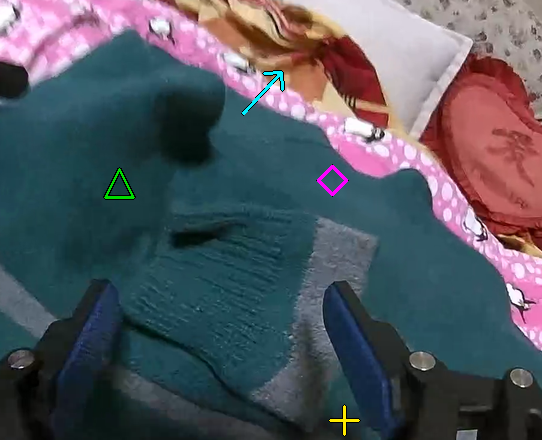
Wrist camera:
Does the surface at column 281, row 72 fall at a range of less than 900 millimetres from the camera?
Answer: yes
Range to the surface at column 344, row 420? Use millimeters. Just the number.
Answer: 147
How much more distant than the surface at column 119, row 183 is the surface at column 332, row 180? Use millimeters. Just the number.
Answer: 82
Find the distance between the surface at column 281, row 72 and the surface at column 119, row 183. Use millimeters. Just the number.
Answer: 481
